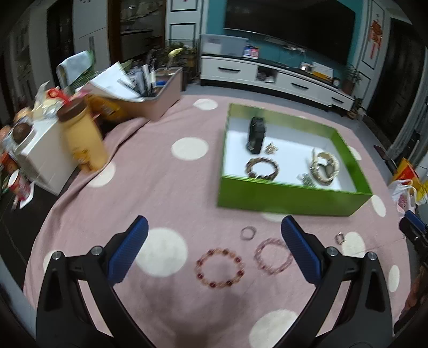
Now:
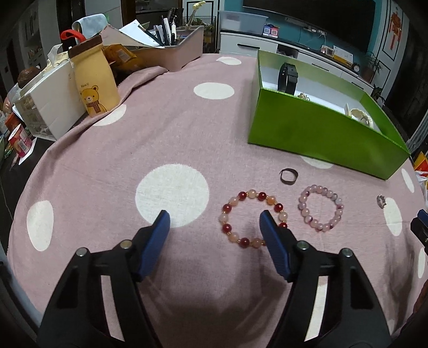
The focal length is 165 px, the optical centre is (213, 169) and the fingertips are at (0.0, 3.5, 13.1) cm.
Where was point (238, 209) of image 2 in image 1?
[208, 262]
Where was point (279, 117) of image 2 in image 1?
[239, 193]
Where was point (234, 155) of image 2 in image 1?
[206, 218]
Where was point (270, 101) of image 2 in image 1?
[230, 184]
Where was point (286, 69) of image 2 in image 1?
[255, 125]
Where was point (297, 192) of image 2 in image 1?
[255, 245]
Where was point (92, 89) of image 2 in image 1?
[83, 153]
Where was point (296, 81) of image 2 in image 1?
[263, 136]
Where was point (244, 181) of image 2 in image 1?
[213, 240]
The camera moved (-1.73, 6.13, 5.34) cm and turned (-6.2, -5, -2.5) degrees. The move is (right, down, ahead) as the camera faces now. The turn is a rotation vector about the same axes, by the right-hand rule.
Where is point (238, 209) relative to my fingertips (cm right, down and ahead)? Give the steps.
Same point in image 1: (208, 262)
Lens distortion: too large to triangulate
Depth by eye: about 14.5 cm
Right of the camera = (x - centre x) * depth / focal length = (238 - 213) * 14.5 / 165 = 2.2 cm
Down from the camera = (y - centre y) * depth / focal length = (209 - 169) * 14.5 / 165 = 3.5 cm
Offset = (right, down, depth) - fingertips = (2.2, 3.5, 14.5) - (0.0, 3.5, 13.1) = (2.2, 0.0, 1.4) cm
If I closed now, would that point be between the fingertips? maybe
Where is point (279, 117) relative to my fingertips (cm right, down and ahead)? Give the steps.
Same point in image 1: (239, 193)
Lens distortion: small
Without the rotation = (239, 193) rotated by (6.2, 5, 2.5) degrees = (253, 177)
Disparity in y = 177 - 117 = 60 px
Pixels from centre = 177 - 169 = 8 px
Depth = (focal length * move down - pixels from centre * move ahead) / disparity = (165 * 6.13 - 8 * 5.34) / 60 = (1011.45 - 42.72) / 60 = 968.73 / 60 = 16.1 cm
Right of the camera: about 7.1 cm
Down from the camera: about -5.6 cm
Offset = (right, down, depth) - fingertips = (7.1, -5.6, 16.1) - (0.0, 3.5, 13.1) = (7.1, -9.1, 3.0) cm
If I closed now, would that point be between the fingertips? no
